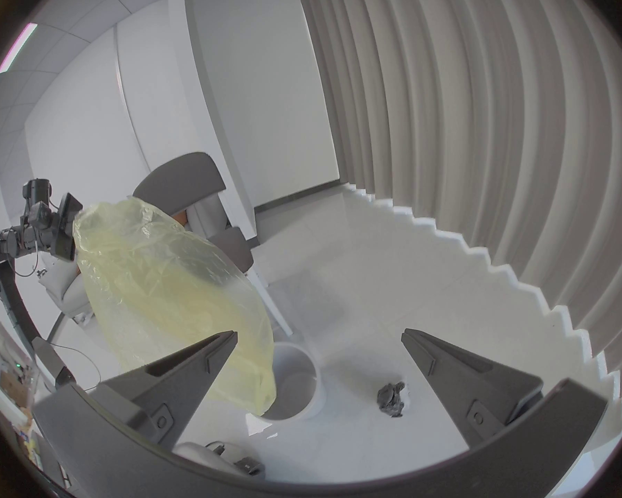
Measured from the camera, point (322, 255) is 119 centimetres away.
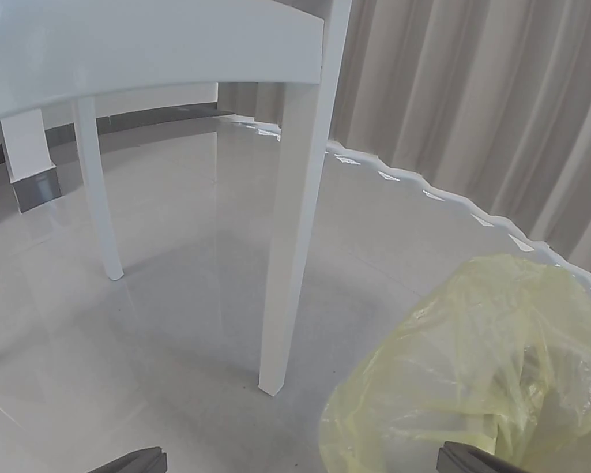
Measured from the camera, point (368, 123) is 135 centimetres away.
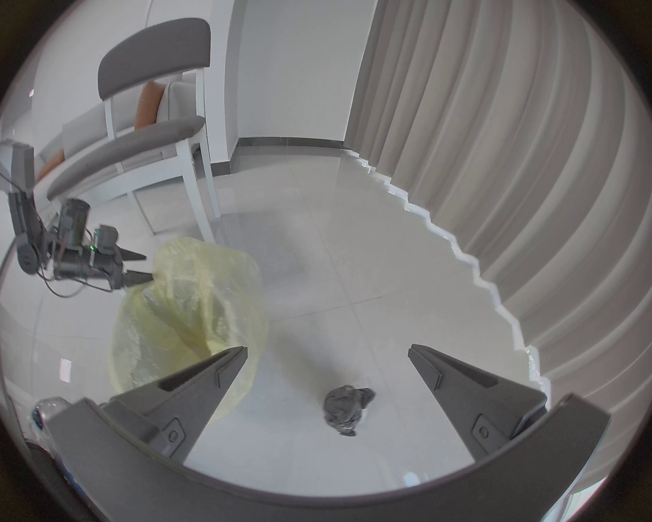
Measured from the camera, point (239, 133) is 136 centimetres away.
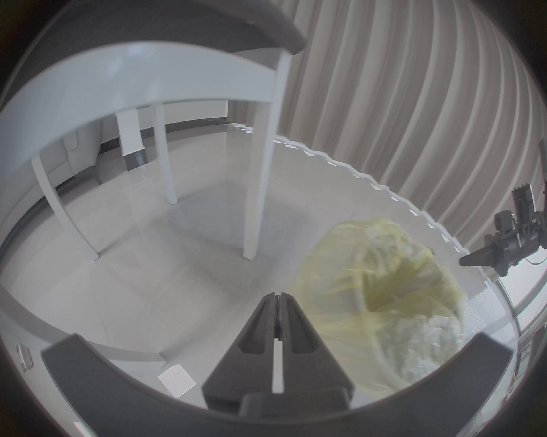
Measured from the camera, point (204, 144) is 102 centimetres away.
